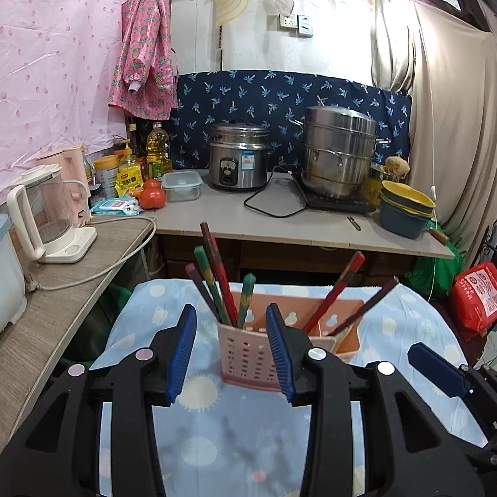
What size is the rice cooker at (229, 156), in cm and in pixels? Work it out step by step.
Real span ≈ 22.8 cm
Opposite edges: (209, 156), (268, 156)
Apparent span = 268 - 209 = 59 px
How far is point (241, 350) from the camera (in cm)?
26.7
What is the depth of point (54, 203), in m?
0.493
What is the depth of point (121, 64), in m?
0.680
